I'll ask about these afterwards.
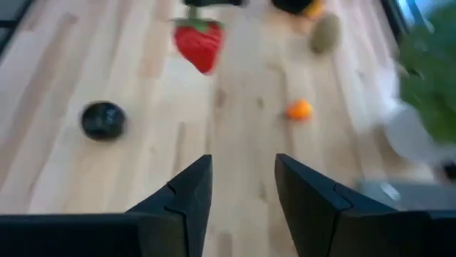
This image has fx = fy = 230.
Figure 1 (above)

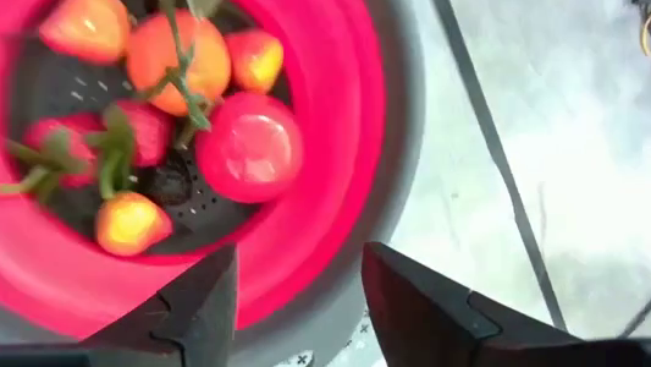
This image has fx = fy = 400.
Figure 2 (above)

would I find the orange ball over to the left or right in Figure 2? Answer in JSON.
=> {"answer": "left"}
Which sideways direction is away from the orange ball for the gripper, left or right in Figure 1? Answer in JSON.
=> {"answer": "left"}
